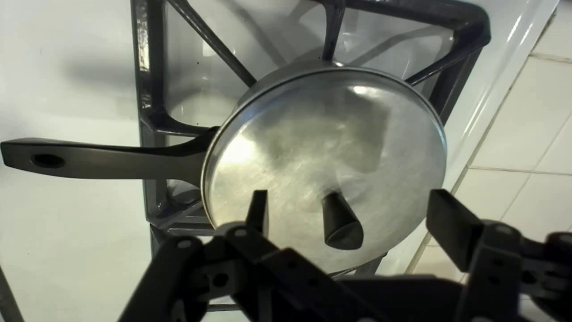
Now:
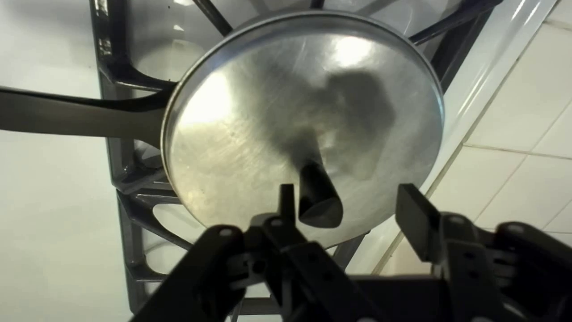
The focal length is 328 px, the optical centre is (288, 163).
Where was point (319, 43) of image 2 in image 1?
[334, 95]
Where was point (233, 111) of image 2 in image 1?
[264, 152]
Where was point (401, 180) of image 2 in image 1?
[413, 204]
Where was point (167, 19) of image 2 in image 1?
[196, 72]
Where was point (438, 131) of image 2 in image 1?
[442, 159]
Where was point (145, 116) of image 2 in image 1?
[187, 159]
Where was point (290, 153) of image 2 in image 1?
[313, 185]
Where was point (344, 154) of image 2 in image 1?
[360, 183]
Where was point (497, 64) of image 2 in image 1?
[491, 93]
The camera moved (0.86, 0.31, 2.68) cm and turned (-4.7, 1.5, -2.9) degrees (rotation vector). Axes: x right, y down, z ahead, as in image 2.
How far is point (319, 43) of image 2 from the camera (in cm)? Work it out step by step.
Match in image 1: (334, 95)
Lens distortion: small
Without the rotation = (334, 95) rotated by (4.7, -1.5, 2.9) degrees = (330, 69)
Disparity in y = 69 - 43 = 26 px
Pixels from centre = 69 - 163 = -94 px
Depth = (focal length * move down - pixels from centre * move ahead) / disparity = (328 * 0.31 - (-94) * 2.68) / 26 = (101.68 - (-251.92)) / 26 = 353.6 / 26 = 13.6 cm
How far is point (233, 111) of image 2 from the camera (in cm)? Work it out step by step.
Match in image 1: (264, 152)
Lens distortion: small
Without the rotation = (264, 152) rotated by (4.7, -1.5, 2.9) degrees = (256, 123)
Disparity in x = 256 - 233 = 23 px
Pixels from centre = 256 - 288 = -32 px
Depth = (focal length * move right - pixels from centre * move ahead) / disparity = (328 * 0.86 - (-32) * 2.68) / 23 = (282.08 - (-85.76)) / 23 = 367.84 / 23 = 16.0 cm
